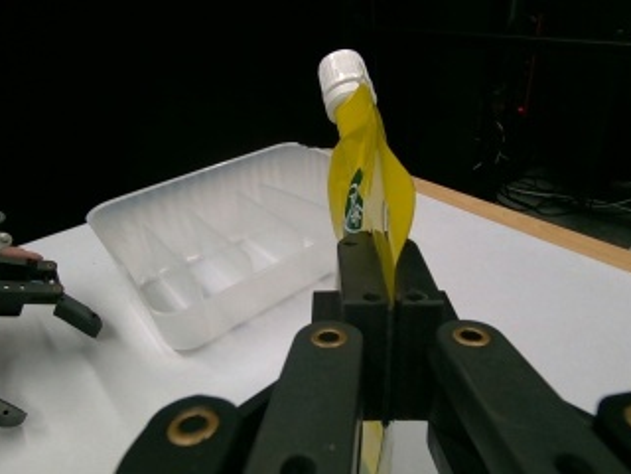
[INFO] depth reading for the spot at pixel <180, 109>: 114 cm
[INFO] depth offset the spot at pixel <618, 50> relative to the spot at pixel <555, 354>: 58 cm
[INFO] farther from viewpoint the spot at pixel <517, 83> vs the tray @ <215, 245>: the spot at pixel <517, 83>
[INFO] Euclidean distance the tray @ <215, 245> to the spot at pixel <71, 222>: 79 cm
[INFO] greater camera distance (the spot at pixel <48, 332>, the spot at pixel <350, 437>): the spot at pixel <48, 332>
[INFO] the spot at pixel <71, 222> z-depth: 105 cm
